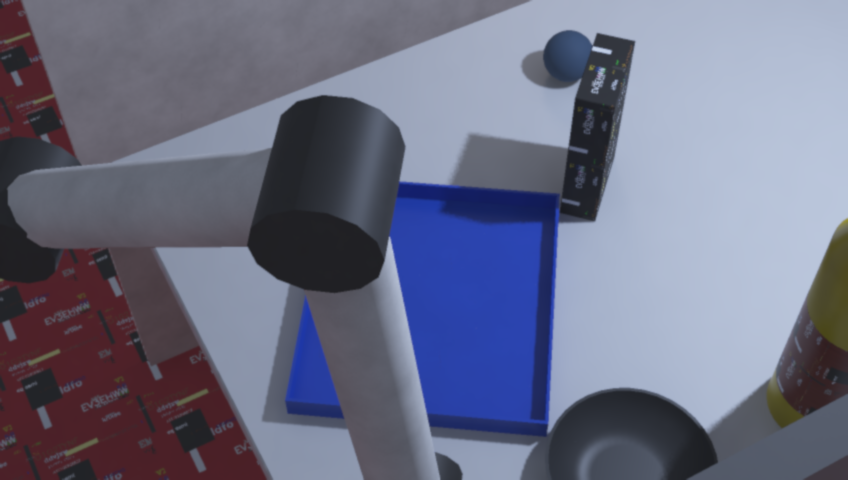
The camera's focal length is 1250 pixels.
**Question:** depth of the box at 596,125
**Answer:** It's roughly 1.16 metres from the lens.

**Question:** Distance of the ball at 567,55 from the lens?
**Answer:** Maybe 1.35 metres.

**Question:** Pick the nearer of the tray at 463,309 and point 25,462.
**Answer:** The tray at 463,309, it seems.

